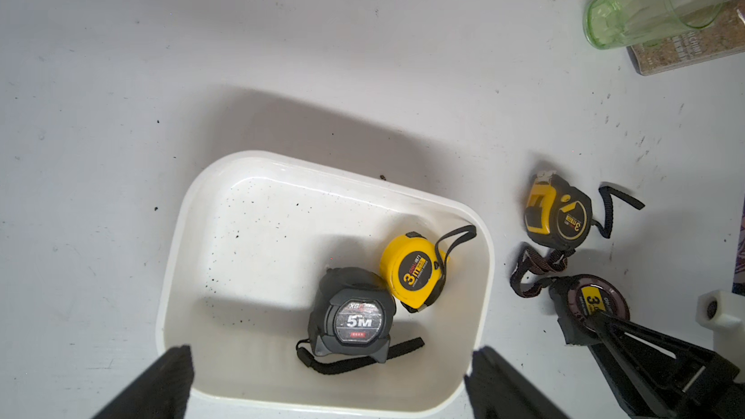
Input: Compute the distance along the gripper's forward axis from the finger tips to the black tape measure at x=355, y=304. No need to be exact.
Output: The forward offset of the black tape measure at x=355, y=304 from the gripper's fingertips along the approach axis is 118 millimeters.
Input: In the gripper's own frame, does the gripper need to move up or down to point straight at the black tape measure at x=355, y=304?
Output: To aim directly at the black tape measure at x=355, y=304, the end effector must shift, in its own frame, down.
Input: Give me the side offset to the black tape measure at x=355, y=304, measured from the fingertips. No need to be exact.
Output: With respect to the gripper tips, the lateral displacement of the black tape measure at x=355, y=304 is 20 millimeters right.
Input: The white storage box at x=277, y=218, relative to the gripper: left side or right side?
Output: To center on the white storage box at x=277, y=218, the arm must translate left.
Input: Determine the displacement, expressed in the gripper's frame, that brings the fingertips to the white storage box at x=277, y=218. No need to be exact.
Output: Measured from the fingertips in the tool frame, the white storage box at x=277, y=218 lies 49 millimeters left, 60 millimeters down and 171 millimeters forward.
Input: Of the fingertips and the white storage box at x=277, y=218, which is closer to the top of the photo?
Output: The white storage box at x=277, y=218 is closer to the top edge than the fingertips.
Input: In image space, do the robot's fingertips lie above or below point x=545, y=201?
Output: The robot's fingertips appear below point x=545, y=201 in the picture.
